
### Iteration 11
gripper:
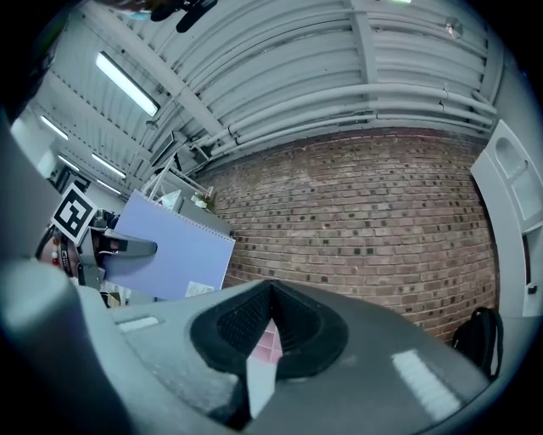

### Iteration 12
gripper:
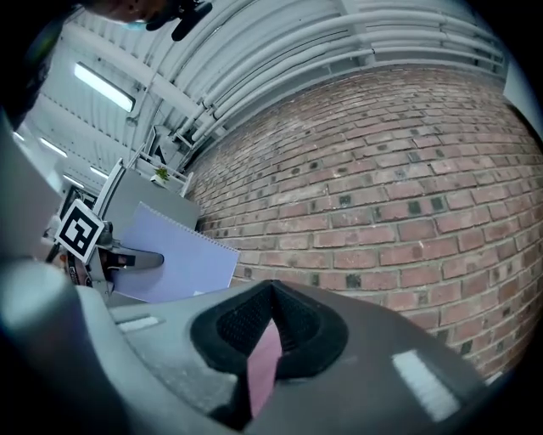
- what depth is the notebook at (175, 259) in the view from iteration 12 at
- 22.2 cm.
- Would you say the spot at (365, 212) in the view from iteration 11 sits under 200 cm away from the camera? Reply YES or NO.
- YES
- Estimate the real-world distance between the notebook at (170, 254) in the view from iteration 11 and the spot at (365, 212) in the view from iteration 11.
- The distance is about 101.2 cm.
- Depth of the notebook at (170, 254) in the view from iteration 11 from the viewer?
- Roughly 21.8 cm.
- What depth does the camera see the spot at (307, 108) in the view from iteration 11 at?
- Roughly 108.2 cm.
